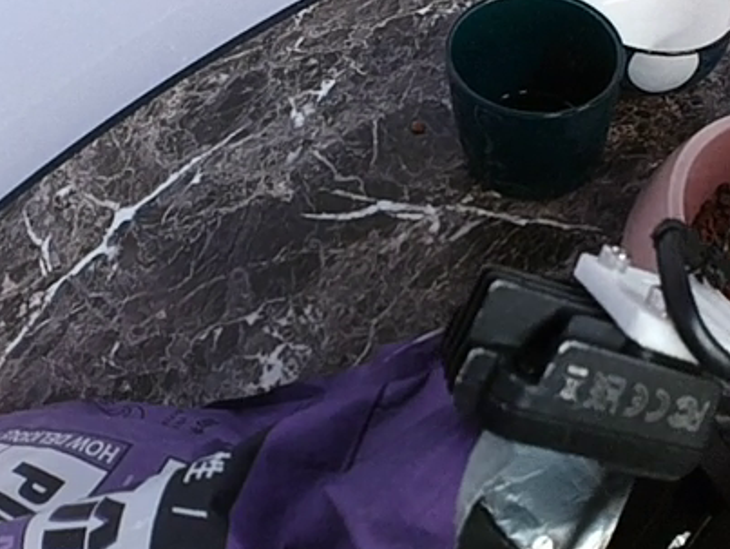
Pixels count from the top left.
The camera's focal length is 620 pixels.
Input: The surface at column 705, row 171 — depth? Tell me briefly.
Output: The estimated depth of the surface at column 705, row 171 from the camera is 29.1 cm.
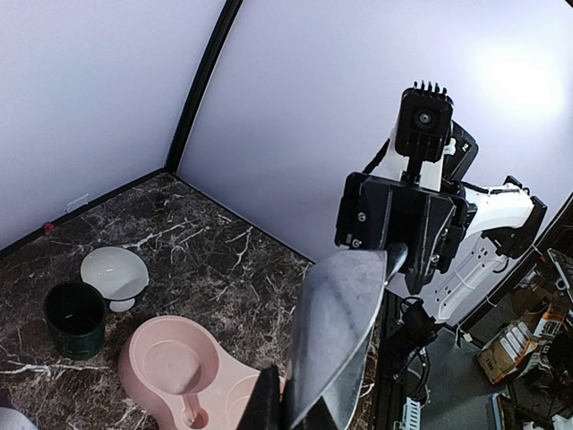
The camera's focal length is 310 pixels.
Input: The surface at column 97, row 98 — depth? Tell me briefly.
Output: The estimated depth of the surface at column 97, row 98 from the camera is 48.2 cm.
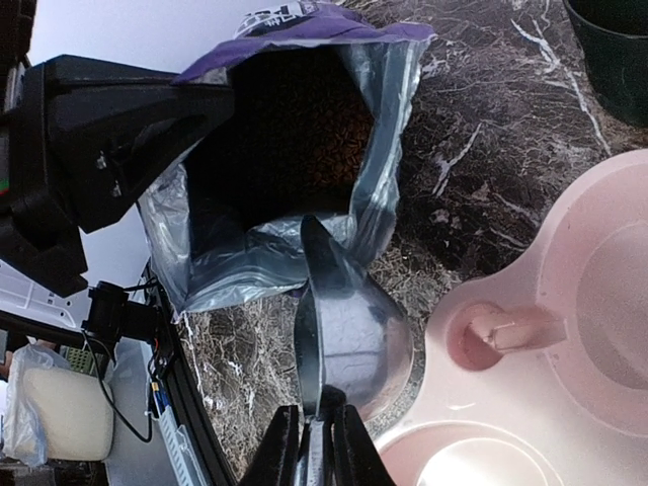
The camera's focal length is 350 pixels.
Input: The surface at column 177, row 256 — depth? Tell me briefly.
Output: The estimated depth of the surface at column 177, row 256 from the camera is 17.6 cm.
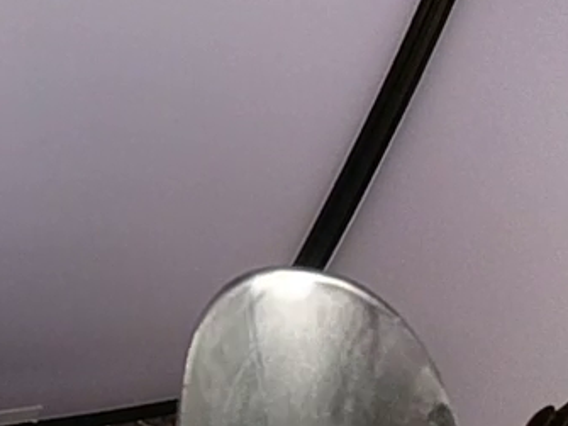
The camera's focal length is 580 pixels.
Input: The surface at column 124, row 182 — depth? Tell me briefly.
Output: The estimated depth of the surface at column 124, row 182 from the camera is 51.3 cm.
